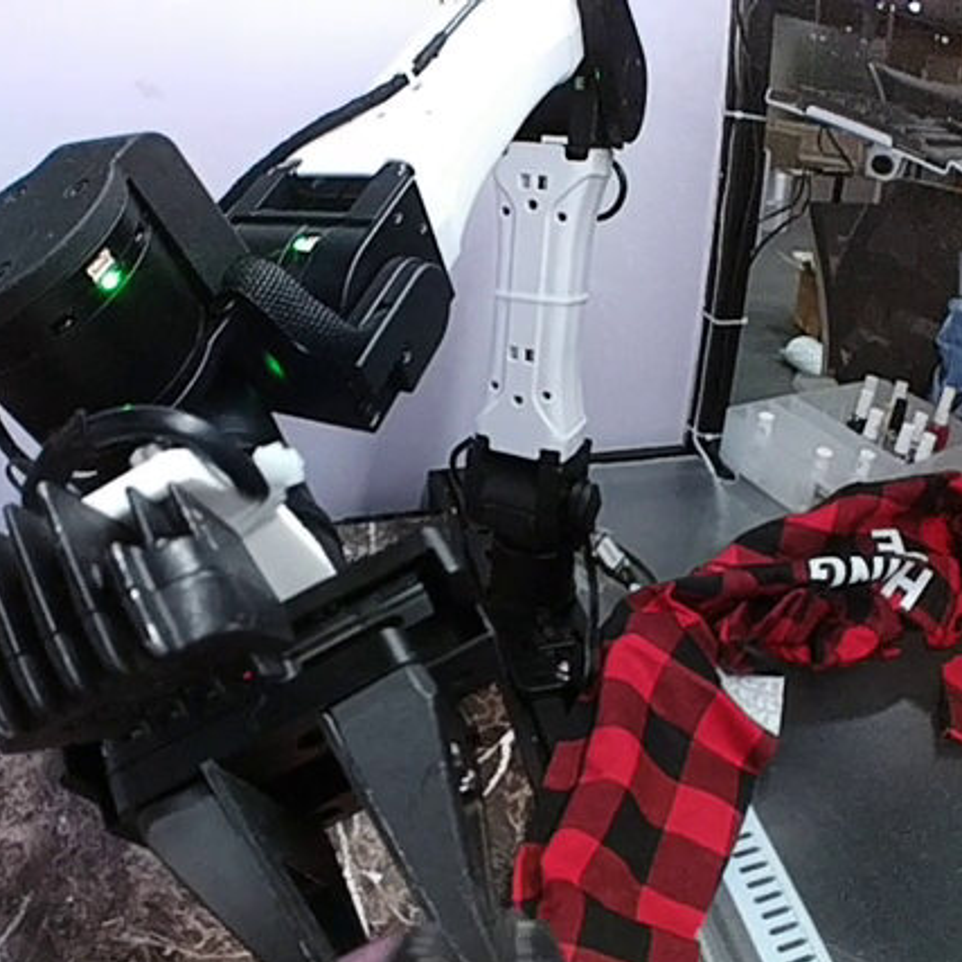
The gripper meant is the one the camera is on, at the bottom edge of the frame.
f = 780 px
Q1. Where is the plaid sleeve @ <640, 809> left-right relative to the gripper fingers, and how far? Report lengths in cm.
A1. Right 9.6 cm.

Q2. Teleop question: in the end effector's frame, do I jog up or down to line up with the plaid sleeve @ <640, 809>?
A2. Down.

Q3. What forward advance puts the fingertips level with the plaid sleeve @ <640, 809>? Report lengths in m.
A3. 0.246 m.

